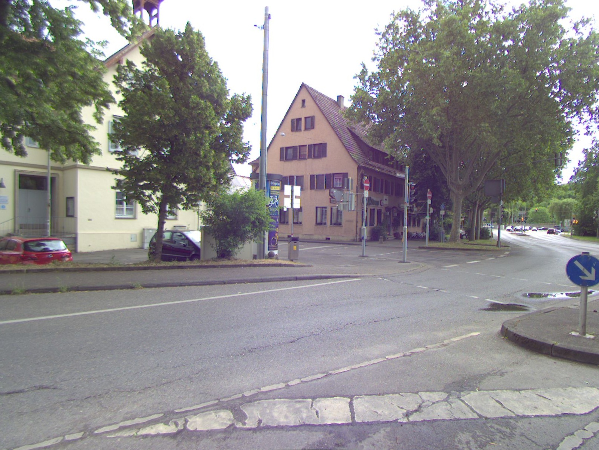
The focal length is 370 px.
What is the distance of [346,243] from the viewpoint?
27.3 m

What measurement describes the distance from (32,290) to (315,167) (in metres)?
28.6

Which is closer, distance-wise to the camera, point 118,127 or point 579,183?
point 118,127

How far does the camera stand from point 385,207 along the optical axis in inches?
1531

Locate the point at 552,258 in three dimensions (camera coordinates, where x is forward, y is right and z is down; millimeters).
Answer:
(17775, 12638, 1616)

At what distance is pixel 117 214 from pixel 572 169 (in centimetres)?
8833

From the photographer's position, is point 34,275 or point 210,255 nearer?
point 34,275

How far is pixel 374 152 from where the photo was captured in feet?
123

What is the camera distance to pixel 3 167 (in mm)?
20619

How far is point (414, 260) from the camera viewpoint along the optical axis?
51.4ft

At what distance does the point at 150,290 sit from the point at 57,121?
8.41m

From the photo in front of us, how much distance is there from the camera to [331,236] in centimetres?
3347

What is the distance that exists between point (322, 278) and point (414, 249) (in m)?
14.8

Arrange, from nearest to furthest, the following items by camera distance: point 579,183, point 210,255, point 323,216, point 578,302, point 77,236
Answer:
1. point 578,302
2. point 210,255
3. point 77,236
4. point 323,216
5. point 579,183

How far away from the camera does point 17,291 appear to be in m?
7.39

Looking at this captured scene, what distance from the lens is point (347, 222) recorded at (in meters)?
32.5

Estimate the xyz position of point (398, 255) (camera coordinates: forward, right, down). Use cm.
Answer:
(1860, 508, 150)

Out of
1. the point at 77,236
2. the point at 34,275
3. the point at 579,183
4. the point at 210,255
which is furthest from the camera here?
the point at 579,183

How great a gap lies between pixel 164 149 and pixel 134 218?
1294cm

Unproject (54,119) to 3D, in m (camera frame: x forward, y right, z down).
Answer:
(12.78, -8.20, -3.40)

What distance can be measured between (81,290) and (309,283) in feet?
16.0

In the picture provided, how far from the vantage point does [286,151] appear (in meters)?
37.0

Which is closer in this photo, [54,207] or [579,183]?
[54,207]
